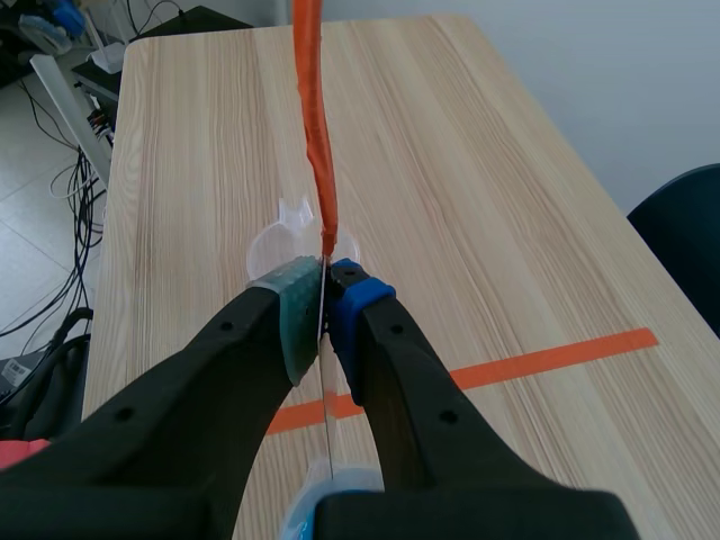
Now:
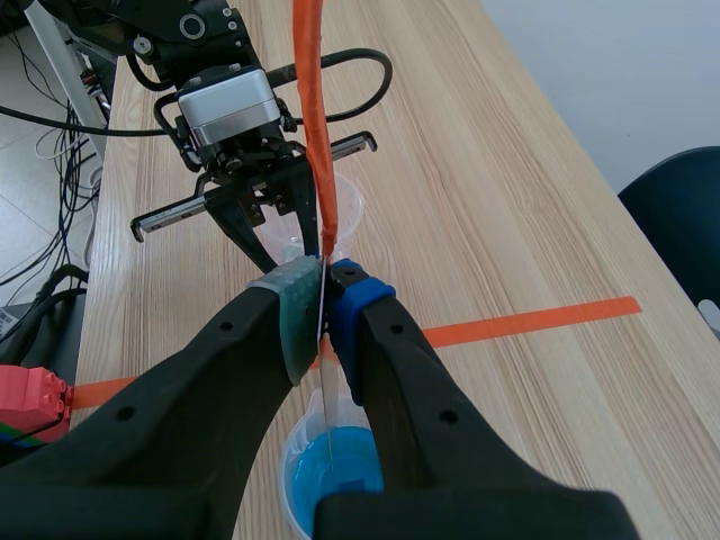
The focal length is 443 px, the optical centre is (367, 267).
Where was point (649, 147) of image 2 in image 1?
[661, 156]
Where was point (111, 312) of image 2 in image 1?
[114, 371]
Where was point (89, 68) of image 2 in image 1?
[97, 108]
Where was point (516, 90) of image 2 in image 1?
[517, 113]
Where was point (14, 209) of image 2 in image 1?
[32, 248]
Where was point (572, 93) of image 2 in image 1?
[577, 106]
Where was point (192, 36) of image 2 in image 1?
moved
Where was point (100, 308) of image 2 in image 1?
[103, 368]
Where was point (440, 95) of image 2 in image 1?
[439, 123]
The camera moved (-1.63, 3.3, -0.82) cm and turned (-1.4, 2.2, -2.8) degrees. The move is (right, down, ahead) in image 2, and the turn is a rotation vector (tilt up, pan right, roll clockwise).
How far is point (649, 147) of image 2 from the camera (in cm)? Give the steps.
Same point in image 1: (661, 156)
Lens distortion: small
Without the rotation = (661, 156) rotated by (1.4, -2.2, 2.8) degrees = (644, 161)
Parallax in y = 161 - 147 = 14 px
Pixels from centre = 161 - 267 = -106 px
Depth = (focal length * move down - pixels from centre * move ahead) / parallax = (443 * 3.3 - (-106) * (-0.82)) / 14 = (1461.9 - 86.92) / 14 = 1374.98 / 14 = 98.2 cm
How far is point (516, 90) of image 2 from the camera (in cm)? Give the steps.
Same point in image 1: (517, 113)
Lens distortion: small
Without the rotation = (517, 113) rotated by (1.4, -2.2, 2.8) degrees = (507, 110)
Parallax in y = 110 - 90 = 20 px
Pixels from centre = 110 - 267 = -157 px
Depth = (focal length * move down - pixels from centre * move ahead) / parallax = (443 * 3.3 - (-157) * (-0.82)) / 20 = (1461.9 - 128.74) / 20 = 1333.16 / 20 = 66.7 cm
